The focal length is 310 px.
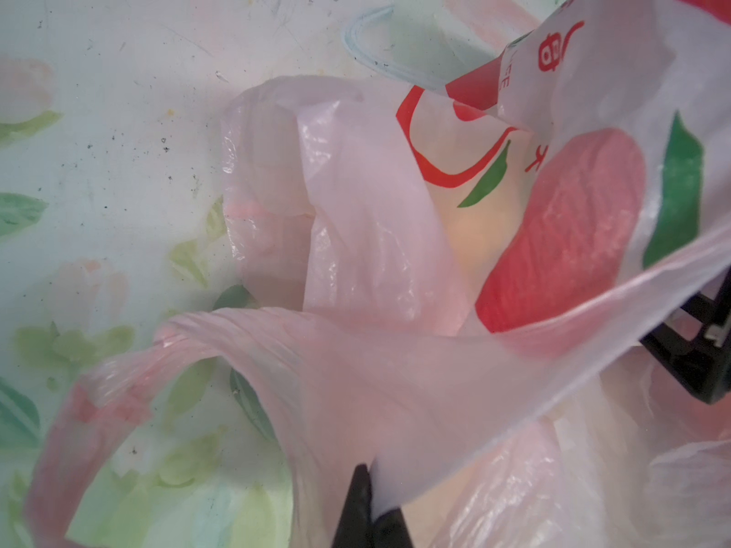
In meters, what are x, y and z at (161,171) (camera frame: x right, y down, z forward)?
(-0.133, -0.062, 0.208)

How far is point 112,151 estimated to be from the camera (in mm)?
204

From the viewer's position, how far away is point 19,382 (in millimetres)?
160

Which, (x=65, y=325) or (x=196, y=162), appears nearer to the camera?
(x=65, y=325)

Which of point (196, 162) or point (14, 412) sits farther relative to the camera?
point (196, 162)

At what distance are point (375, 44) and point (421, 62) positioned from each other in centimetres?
4.4

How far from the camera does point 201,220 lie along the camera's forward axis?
206 mm

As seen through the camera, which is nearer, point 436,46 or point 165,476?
point 165,476

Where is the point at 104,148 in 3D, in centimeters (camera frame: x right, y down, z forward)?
(-16.5, -7.4, 20.3)

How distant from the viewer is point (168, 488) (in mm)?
162

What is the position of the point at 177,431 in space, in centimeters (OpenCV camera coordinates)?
(-10.7, 8.4, 17.1)

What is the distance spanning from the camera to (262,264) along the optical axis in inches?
8.17

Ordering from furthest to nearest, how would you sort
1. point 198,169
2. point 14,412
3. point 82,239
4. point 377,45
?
point 377,45 → point 198,169 → point 82,239 → point 14,412

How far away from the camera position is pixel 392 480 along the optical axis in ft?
0.26

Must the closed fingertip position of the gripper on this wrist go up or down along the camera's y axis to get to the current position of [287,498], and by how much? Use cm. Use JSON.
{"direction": "down", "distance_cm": 6.7}

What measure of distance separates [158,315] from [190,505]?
10.2cm

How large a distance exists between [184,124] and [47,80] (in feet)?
0.26

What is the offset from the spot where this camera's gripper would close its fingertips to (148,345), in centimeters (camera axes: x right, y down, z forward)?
(-12.7, -1.9, 8.8)

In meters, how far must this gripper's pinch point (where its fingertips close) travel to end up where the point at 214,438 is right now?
0.13

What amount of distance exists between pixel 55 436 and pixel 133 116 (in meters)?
0.18

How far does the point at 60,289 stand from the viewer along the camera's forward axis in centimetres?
17.6

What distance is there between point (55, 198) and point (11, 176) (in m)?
0.03

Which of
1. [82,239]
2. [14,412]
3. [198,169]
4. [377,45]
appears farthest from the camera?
[377,45]

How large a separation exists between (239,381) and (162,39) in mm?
233

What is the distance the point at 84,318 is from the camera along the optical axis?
0.17m

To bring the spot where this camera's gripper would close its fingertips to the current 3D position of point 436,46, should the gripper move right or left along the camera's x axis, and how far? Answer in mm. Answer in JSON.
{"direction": "right", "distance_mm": 67}

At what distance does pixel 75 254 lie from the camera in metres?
0.18
